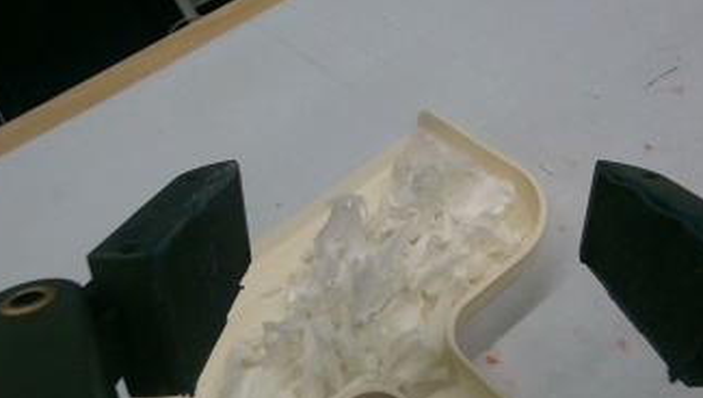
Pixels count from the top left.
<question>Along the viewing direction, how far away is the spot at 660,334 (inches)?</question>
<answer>3 in</answer>
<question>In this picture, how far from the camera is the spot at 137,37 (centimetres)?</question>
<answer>164 cm</answer>
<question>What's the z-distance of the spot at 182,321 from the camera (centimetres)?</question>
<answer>8 cm</answer>
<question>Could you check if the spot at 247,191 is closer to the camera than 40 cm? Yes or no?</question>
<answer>yes</answer>
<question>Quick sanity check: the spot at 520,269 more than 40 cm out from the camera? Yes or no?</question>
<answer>no</answer>
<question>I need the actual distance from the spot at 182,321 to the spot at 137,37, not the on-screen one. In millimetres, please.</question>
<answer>1789 mm</answer>
